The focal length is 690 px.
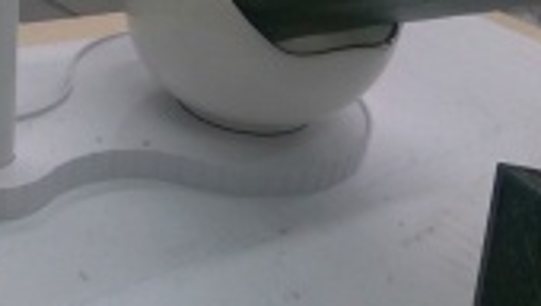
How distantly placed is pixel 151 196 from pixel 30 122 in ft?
0.224

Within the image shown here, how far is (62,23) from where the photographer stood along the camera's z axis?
463 mm

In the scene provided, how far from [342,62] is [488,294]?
0.215 meters

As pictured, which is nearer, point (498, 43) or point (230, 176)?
point (230, 176)

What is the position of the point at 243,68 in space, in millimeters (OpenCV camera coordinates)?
(-13, -36, 304)

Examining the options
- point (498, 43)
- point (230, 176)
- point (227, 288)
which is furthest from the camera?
point (498, 43)

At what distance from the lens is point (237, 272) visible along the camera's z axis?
276 millimetres

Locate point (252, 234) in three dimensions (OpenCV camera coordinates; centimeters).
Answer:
(-0.9, 3.5, 30.1)

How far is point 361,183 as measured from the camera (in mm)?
361

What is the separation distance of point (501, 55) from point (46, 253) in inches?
17.39

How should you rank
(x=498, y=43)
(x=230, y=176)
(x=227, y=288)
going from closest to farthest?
(x=227, y=288) → (x=230, y=176) → (x=498, y=43)

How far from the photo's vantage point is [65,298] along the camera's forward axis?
0.788 feet

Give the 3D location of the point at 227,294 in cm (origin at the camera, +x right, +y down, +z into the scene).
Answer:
(-1.7, 5.4, 26.3)

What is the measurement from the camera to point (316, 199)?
33.7cm

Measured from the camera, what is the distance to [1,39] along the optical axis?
0.255m

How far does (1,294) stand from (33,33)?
24.9 centimetres

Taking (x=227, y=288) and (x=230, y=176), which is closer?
(x=227, y=288)

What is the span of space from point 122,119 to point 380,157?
143mm

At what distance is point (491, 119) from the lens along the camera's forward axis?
470 millimetres

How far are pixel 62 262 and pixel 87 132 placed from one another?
81 mm

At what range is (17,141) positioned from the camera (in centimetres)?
29.8

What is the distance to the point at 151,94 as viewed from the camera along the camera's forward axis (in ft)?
1.200
